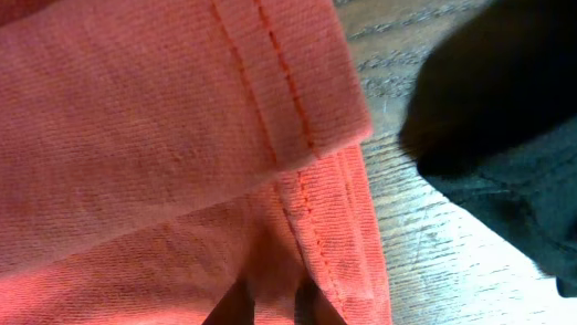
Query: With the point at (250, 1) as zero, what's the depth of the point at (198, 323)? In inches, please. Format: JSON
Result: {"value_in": 1.4}
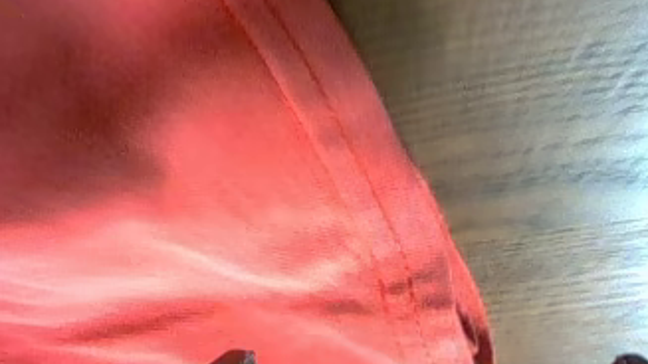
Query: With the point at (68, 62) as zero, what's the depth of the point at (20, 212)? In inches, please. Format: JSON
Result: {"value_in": 0.8}
